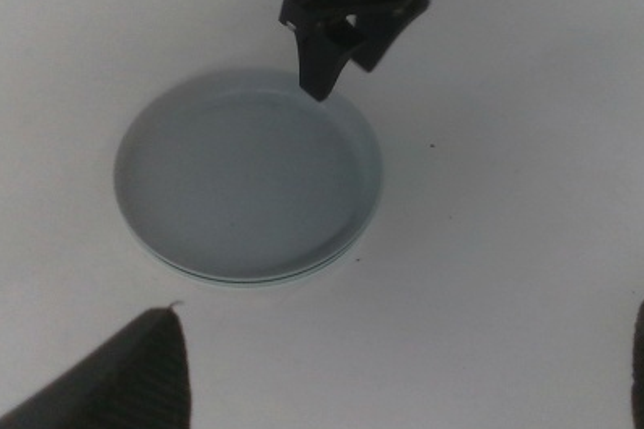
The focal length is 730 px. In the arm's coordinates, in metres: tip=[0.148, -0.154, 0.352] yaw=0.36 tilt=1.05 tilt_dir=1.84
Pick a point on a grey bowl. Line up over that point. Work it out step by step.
Grey bowl: pixel (245, 177)
Spot straight below the gripper: below the picture
Error right in the picture ≈ -0.064 m
Error up in the picture ≈ 0.282 m
Picture right, in the arm's axes = (cos(yaw), sin(yaw)) = (cos(0.36), sin(0.36)) = (0.936, 0.352)
Picture up, in the arm's axes = (-sin(yaw), cos(yaw)) = (-0.352, 0.936)
Move = error right × picture right + error up × picture up = -0.064 × (0.936, 0.352) + 0.282 × (-0.352, 0.936) = (-0.159, 0.241) m
New position = tip + move = (0.148, -0.154) + (-0.159, 0.241) = (-0.011, 0.087) m
Distance to move = √((-0.159)² + 0.241²) = 0.289 m
Lined up to begin with (within 0.02 m)? 0.289 ≥ 0.02, so no
